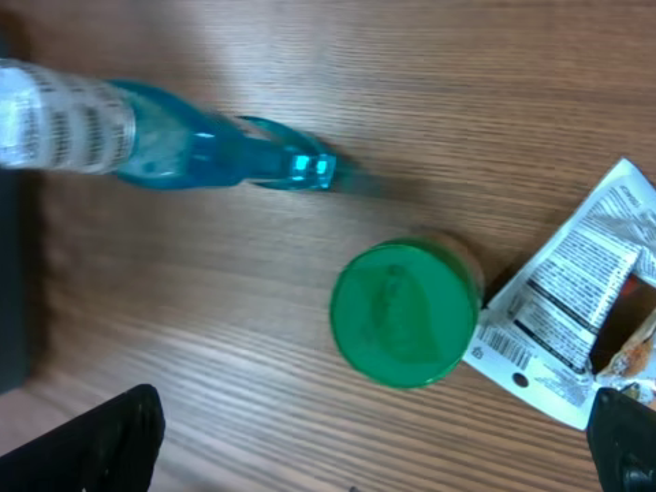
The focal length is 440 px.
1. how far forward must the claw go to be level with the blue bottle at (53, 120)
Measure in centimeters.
Roughly 6.0 cm ahead of the tips.
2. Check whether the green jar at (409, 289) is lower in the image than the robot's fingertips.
No.
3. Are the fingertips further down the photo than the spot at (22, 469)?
No.
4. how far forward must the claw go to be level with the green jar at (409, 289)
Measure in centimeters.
Roughly 9.6 cm ahead of the tips.
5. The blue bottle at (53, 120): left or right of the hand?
From what I can see, left.
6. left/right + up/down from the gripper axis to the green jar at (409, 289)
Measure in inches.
Move the gripper 0.6 in to the right and 1.1 in down.
